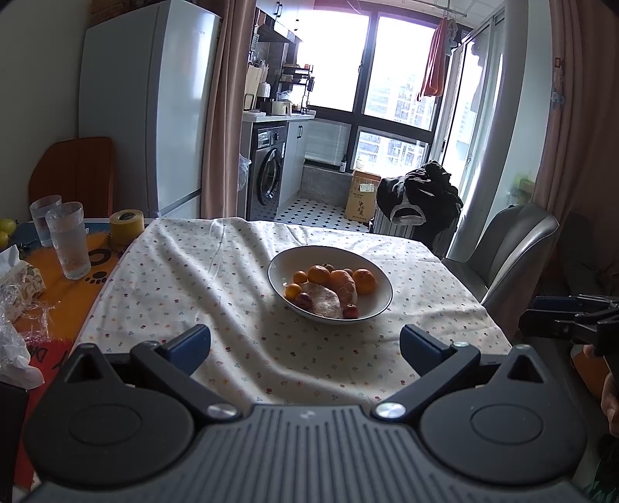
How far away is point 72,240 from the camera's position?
363 mm

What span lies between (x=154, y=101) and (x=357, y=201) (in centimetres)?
205.4

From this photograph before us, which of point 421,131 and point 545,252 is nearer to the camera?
point 545,252

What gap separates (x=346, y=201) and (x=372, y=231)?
1395 mm

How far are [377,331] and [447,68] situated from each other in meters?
2.381

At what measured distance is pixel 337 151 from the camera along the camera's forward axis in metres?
2.841

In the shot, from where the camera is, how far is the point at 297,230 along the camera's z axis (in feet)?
2.229

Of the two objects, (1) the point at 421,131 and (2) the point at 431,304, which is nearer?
(2) the point at 431,304

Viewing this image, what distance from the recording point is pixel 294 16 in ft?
5.861

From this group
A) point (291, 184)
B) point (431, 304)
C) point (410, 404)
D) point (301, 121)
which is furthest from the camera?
point (291, 184)

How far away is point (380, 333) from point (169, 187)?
39.01 inches

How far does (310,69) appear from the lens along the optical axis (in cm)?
241.9

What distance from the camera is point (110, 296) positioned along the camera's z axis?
37.1 cm

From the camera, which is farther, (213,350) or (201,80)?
(201,80)

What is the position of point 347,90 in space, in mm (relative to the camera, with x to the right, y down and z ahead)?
(419, -1672, 2523)

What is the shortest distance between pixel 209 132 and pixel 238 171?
1.284 feet

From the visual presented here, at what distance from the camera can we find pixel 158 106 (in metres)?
0.812

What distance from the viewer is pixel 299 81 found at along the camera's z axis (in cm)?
247.3

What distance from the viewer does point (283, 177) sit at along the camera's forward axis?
92.36 inches

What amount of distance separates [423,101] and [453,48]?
714 millimetres

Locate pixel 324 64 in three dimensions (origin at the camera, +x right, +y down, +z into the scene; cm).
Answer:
(18.1, -195.8, 244.4)

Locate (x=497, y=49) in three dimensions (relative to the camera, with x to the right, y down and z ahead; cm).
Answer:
(110.3, -119.8, 104.4)

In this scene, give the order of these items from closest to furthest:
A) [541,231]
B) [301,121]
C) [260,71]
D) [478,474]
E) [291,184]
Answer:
[478,474] < [541,231] < [260,71] < [301,121] < [291,184]
